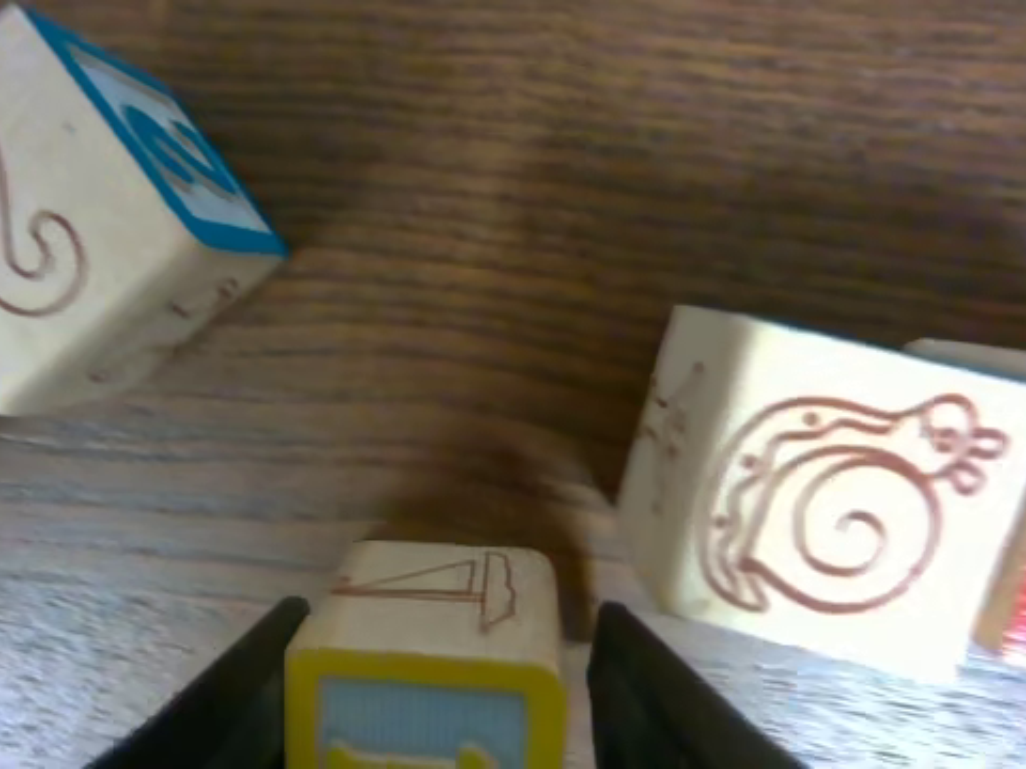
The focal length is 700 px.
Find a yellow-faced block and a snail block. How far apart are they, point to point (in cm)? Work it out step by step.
Yellow-faced block: at (424, 652), depth ≈ 7.3 cm
Snail block: at (819, 503), depth ≈ 6.6 cm
Gap in the image plane ≈ 4.2 cm
Depth gap = 7.3 − 6.6 = 0.7 cm
Distance = √(gap in the image plane² + depth gap²) = √(4.2² + 0.7²) = 4.3 cm
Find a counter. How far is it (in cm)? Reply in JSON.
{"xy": [475, 278], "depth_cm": 9.8}
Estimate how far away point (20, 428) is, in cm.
10.8
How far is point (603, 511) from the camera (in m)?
0.100
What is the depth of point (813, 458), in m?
0.065
